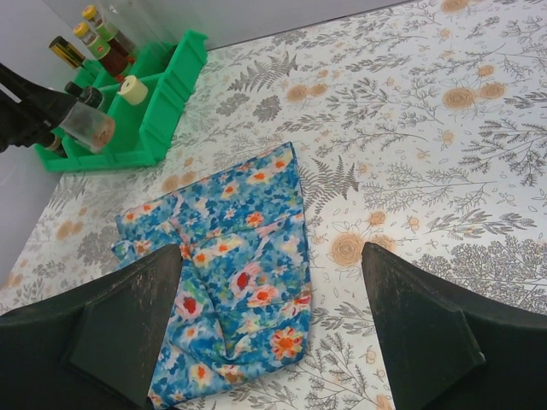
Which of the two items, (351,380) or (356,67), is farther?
(356,67)

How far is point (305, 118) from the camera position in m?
0.56

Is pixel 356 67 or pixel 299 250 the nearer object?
pixel 299 250

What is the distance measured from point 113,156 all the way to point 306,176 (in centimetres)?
41.6

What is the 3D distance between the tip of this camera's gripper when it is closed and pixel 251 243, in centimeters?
34.2

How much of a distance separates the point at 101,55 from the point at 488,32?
72.3 cm

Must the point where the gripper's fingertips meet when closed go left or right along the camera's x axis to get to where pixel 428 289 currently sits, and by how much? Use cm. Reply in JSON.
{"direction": "right", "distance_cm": 4.4}

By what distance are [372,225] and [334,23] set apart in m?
0.44

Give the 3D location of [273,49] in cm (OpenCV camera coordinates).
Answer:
(-0.2, -32.9, 69.1)

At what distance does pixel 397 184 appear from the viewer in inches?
17.48

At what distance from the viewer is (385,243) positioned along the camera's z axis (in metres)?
0.42

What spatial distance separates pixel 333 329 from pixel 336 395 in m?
0.07

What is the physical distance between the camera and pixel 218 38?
2.578 ft

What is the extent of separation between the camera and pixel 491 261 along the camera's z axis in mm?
358

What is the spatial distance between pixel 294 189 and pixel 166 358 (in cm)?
29.4

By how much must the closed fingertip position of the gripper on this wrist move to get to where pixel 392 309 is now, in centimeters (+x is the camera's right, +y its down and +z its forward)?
(4.1, 1.5, -3.7)

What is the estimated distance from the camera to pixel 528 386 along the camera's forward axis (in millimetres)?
57

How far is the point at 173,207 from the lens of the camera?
58.3 cm

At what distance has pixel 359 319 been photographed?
15.31 inches

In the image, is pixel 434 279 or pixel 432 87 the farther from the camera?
pixel 432 87

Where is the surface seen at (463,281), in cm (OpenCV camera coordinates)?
(20.6, 7.9, 36.1)

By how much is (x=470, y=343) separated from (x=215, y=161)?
0.57 meters

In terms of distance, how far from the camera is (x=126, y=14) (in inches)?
26.36

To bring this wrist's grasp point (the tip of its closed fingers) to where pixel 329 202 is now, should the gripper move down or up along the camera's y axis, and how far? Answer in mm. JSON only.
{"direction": "up", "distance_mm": 29}

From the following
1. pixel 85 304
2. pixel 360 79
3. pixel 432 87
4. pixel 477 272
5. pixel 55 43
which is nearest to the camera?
pixel 85 304

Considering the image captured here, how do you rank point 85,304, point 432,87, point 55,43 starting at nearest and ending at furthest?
point 85,304
point 432,87
point 55,43

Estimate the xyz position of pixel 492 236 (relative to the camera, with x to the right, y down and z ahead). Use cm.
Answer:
(24.3, 3.0, 36.9)
